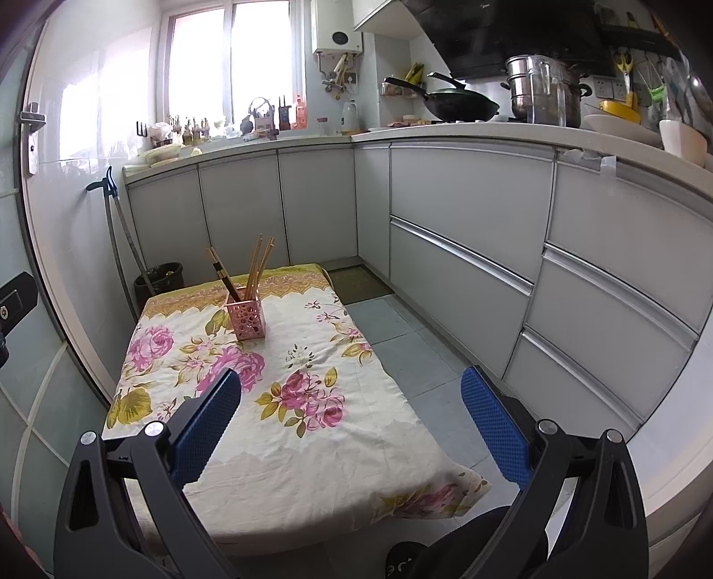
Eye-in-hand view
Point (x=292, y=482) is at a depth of 304 mm.
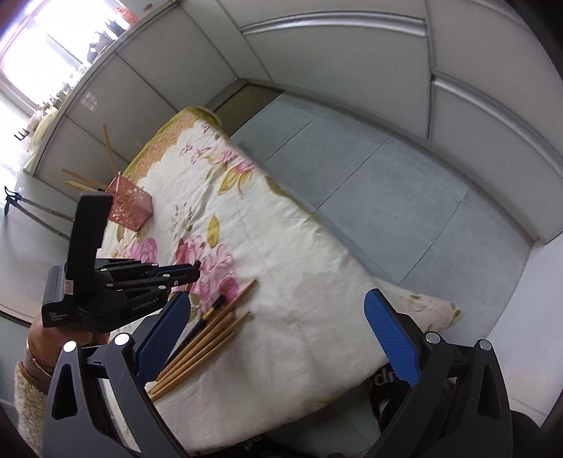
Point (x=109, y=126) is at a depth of 781 mm.
